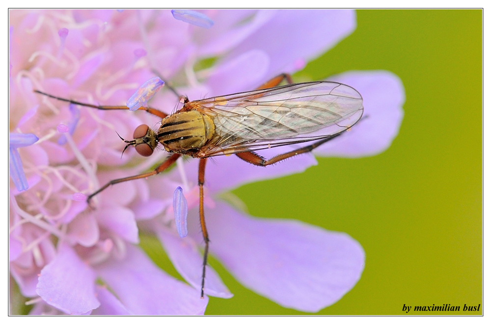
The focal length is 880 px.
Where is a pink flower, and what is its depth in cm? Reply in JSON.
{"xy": [148, 204], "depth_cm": 4.0}
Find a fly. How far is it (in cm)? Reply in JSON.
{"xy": [245, 128], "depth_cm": 4.1}
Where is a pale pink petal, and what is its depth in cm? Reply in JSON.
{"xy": [286, 258], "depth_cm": 4.2}
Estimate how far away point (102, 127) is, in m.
0.040
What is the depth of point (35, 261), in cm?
3.9
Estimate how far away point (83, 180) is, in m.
0.039
